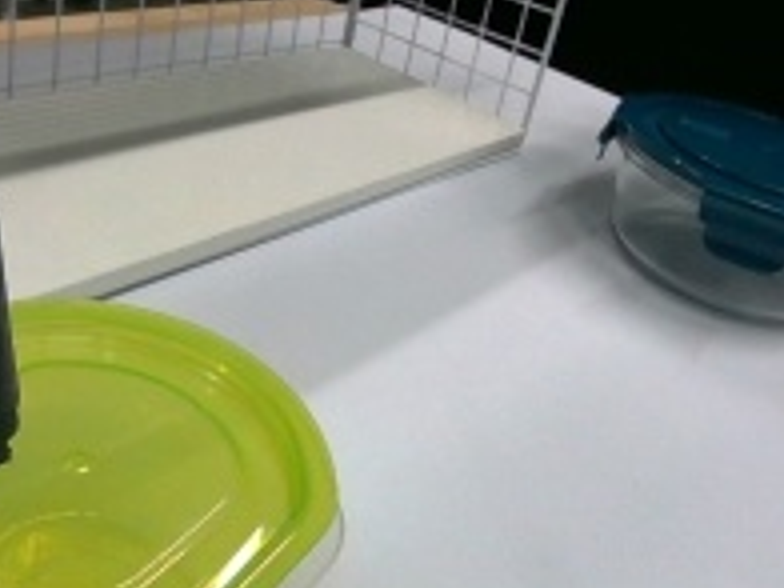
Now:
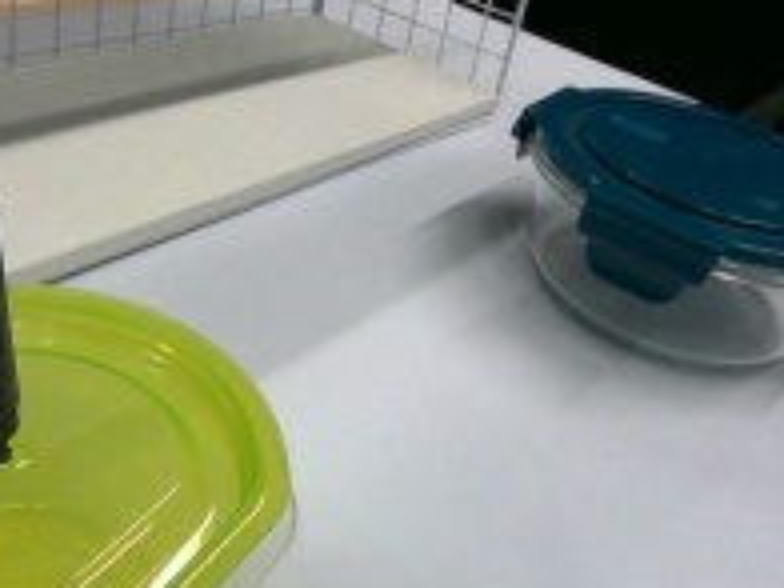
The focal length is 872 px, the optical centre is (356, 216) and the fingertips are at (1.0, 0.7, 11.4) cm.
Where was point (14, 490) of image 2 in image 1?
[66, 498]
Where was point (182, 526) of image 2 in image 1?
[230, 537]
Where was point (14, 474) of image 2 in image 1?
[68, 482]
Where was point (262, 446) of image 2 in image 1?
[309, 461]
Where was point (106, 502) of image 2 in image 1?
[156, 512]
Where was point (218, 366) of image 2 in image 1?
[263, 381]
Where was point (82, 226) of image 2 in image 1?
[129, 244]
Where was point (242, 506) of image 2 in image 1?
[289, 519]
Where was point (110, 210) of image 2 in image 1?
[156, 229]
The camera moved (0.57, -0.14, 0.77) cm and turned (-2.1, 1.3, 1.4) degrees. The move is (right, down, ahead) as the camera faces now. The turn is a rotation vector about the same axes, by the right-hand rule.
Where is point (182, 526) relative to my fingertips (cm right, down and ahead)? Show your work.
Match in image 1: (230, 537)
Lens distortion: small
With the camera's turn undone = (230, 537) rotated by (2.1, -1.3, -1.4) degrees = (219, 505)
Parallax in x = 219 − 182 = 37 px
Pixels from centre = 219 − 356 = -137 px
Depth = (focal length × move right − pixels from centre × move ahead) / parallax = (872 × 0.57 − (-137) × 0.77) / 37 = (497.04 − (-105.49)) / 37 = 602.53 / 37 = 16.3 cm
Right of the camera = (x − centre x) × depth / focal length = (182 − 356) × 16.3 / 872 = -3.3 cm
Down from the camera = (y − centre y) × depth / focal length = (526 − 216) × 16.3 / 872 = 5.8 cm
From the fingertips = (right, down, depth) − fingertips = (-3.3, 5.8, 16.3) − (1.0, 0.7, 11.4) = (-4.3, 5.1, 4.9) cm
Would closing now pinch that exact spot? no
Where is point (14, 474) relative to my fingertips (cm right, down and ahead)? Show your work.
Match in image 1: (68, 482)
Lens distortion: small
With the camera's turn undone = (68, 482) rotated by (2.1, -1.3, -1.4) degrees = (55, 456)
Parallax in x = 55 − 14 = 41 px
Pixels from centre = 55 − 356 = -301 px
Depth = (focal length × move right − pixels from centre × move ahead) / parallax = (872 × 0.57 − (-301) × 0.77) / 41 = (497.04 − (-231.77)) / 41 = 728.81 / 41 = 17.8 cm
Right of the camera = (x − centre x) × depth / focal length = (14 − 356) × 17.8 / 872 = -7.0 cm
Down from the camera = (y − centre y) × depth / focal length = (474 − 216) × 17.8 / 872 = 5.3 cm
From the fingertips = (right, down, depth) − fingertips = (-7.0, 5.3, 17.8) − (1.0, 0.7, 11.4) = (-8.0, 4.6, 6.4) cm
Would closing now pinch that exact spot? no
